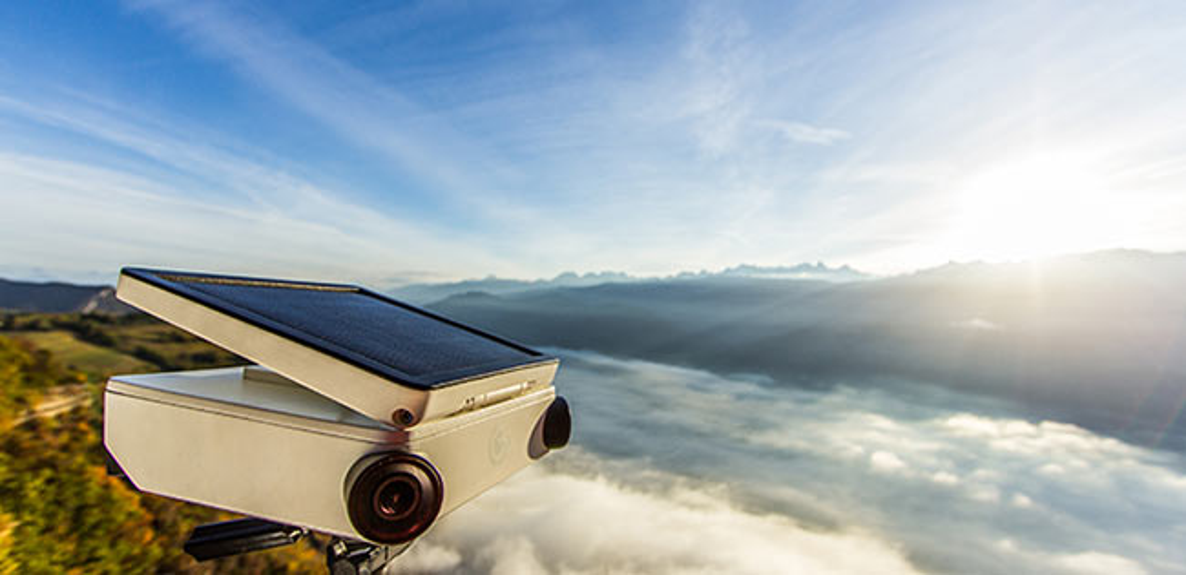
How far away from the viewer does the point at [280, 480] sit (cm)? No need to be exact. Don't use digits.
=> twenty-five centimetres
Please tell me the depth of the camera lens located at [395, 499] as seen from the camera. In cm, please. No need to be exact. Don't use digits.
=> twenty-three centimetres
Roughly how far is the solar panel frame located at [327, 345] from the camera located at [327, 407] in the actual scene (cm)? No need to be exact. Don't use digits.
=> three centimetres
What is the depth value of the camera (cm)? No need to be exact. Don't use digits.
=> twenty-six centimetres
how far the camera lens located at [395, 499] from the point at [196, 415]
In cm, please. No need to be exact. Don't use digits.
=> ten centimetres
